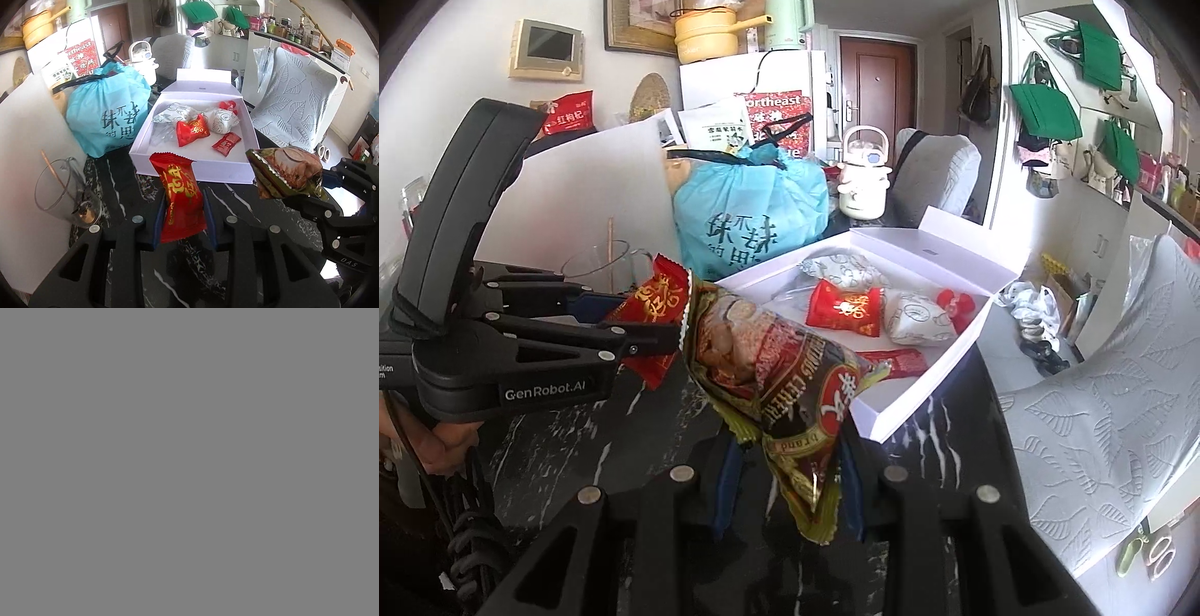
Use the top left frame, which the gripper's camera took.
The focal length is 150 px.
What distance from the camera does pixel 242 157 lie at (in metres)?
0.29

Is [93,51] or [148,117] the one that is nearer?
[148,117]

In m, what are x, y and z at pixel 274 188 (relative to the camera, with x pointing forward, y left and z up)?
(0.089, -0.065, -0.027)

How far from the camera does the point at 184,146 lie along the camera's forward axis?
12.11 inches

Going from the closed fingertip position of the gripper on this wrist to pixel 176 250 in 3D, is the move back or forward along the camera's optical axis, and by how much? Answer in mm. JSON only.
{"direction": "forward", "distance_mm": 53}

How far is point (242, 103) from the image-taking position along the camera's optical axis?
34.2cm

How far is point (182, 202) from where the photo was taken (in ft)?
0.33

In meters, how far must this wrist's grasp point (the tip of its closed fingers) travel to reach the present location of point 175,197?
0.03

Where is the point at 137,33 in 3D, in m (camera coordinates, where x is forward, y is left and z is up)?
(2.469, 1.117, 2.802)

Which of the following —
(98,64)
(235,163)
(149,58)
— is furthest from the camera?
(98,64)

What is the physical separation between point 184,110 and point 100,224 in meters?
0.30

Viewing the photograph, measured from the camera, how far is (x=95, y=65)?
616 mm

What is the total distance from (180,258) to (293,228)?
206 mm

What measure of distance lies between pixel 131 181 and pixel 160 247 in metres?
0.14

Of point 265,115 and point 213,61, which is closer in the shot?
point 265,115

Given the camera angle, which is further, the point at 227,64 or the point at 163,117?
the point at 227,64

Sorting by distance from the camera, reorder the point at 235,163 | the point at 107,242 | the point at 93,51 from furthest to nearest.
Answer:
the point at 93,51 > the point at 235,163 > the point at 107,242

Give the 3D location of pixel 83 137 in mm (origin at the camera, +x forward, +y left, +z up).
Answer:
(253, 216, 30)

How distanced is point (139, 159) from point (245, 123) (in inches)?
9.59

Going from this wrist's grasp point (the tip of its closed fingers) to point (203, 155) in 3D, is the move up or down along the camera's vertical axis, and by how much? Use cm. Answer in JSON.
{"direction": "up", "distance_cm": 2.8}

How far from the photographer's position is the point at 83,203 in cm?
16.8

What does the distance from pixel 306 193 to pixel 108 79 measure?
33.2cm

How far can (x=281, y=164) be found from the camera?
0.278 feet

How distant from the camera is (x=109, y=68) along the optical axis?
0.25m

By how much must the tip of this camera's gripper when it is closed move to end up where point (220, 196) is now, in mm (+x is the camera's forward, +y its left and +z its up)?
(110, -63, -43)

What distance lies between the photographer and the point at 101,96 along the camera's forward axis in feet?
0.73

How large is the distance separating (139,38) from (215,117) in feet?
11.87
